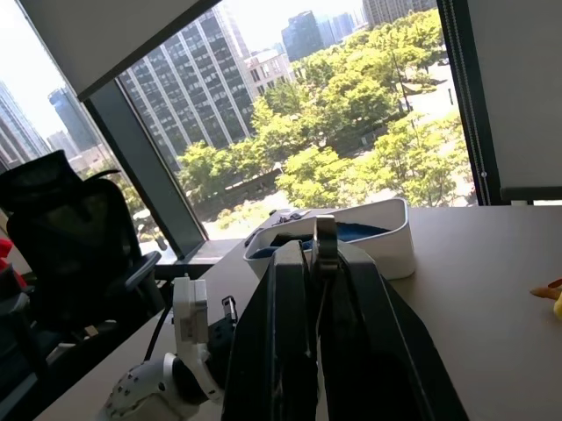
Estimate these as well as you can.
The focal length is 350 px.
Please report the distance between the lens and the spoon handle at (325, 235). Answer: 8.3 cm.
Distance, the spoon handle at (325, 235) to the spot at (95, 175)? Answer: 126.1 cm.
how far away is the spot at (372, 315) from the spot at (157, 364) Answer: 31.2 cm.
What's the range from the camera to the spot at (95, 175)? Answer: 116.9 cm.
